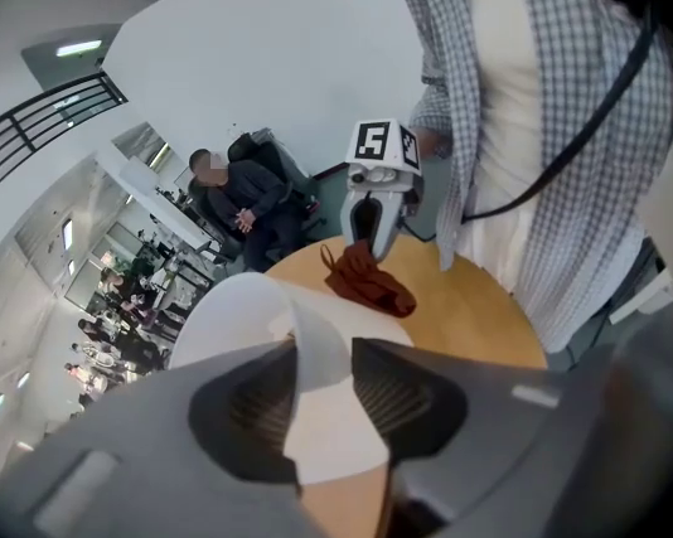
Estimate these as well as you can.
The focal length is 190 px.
Guess how far pixel (356, 95) is from the lens. In m, please. Round it. Answer in JSON. -> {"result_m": 1.5}
In terms of distance from the camera, does pixel (185, 228) exceed pixel (165, 234)? Answer in JSON. -> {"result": false}
Range to pixel (145, 257), in m? Round it. Answer in JSON. -> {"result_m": 2.9}
